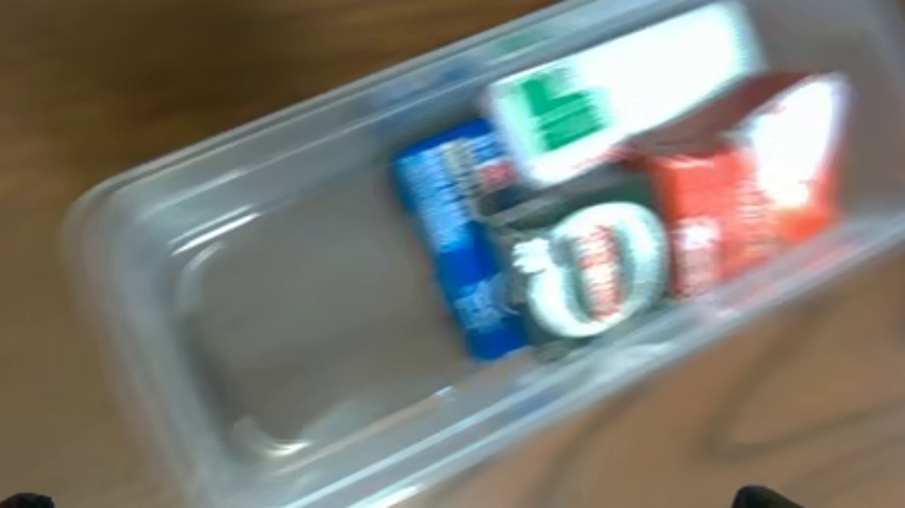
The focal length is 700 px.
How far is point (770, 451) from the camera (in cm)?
35.3
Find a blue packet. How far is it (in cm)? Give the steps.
Pixel: (453, 172)
Edge pixels: (437, 136), (524, 344)
Apparent span = sqrt((524 - 437)**2 + (344 - 136)**2) = 225 px
Real span ~ 9.9 cm
Depth = focal length * real span / apparent span = 700 * 9.9 / 225 = 30.8 cm
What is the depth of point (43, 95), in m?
0.32
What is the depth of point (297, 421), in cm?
31.9
